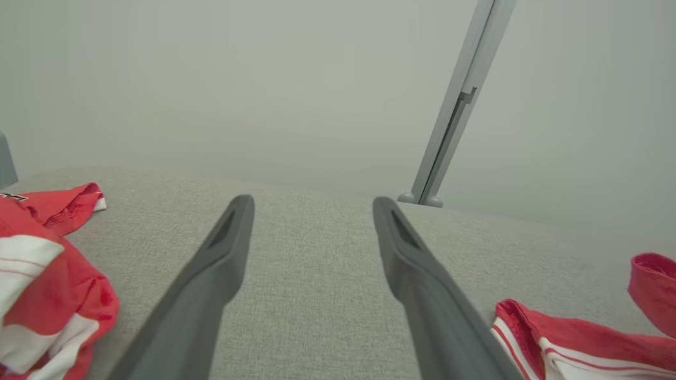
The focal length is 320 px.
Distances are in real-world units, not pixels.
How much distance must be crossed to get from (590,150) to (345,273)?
2.402ft

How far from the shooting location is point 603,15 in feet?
1.938

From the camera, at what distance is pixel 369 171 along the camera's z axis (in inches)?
28.87

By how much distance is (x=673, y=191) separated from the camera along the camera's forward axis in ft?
2.545

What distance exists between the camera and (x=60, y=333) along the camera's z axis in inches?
6.36

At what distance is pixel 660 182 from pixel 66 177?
1.186 meters

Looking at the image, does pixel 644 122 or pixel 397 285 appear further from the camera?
pixel 644 122

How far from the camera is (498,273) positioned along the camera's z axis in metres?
0.331

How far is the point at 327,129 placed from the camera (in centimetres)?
68.1

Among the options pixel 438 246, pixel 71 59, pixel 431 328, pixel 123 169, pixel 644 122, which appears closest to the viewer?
pixel 431 328

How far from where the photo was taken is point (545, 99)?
2.189 feet

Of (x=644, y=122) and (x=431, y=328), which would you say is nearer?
(x=431, y=328)

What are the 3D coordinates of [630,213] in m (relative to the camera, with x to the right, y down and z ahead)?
(0.739, 0.059, 0.806)

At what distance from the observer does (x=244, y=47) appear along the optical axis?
0.596 meters

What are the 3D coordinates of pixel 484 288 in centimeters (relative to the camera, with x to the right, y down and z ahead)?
(13.9, 9.3, 30.5)

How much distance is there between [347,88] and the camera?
0.643 m

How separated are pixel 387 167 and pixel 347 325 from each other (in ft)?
1.722

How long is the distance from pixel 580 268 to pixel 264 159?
22.91 inches

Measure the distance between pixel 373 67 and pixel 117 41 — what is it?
1.646 ft

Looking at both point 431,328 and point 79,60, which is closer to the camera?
point 431,328

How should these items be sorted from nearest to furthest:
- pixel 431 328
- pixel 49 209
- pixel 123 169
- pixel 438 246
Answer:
1. pixel 431 328
2. pixel 49 209
3. pixel 438 246
4. pixel 123 169

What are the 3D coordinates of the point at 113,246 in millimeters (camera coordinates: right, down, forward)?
(-198, 50, 266)

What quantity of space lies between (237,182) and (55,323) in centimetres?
27.8
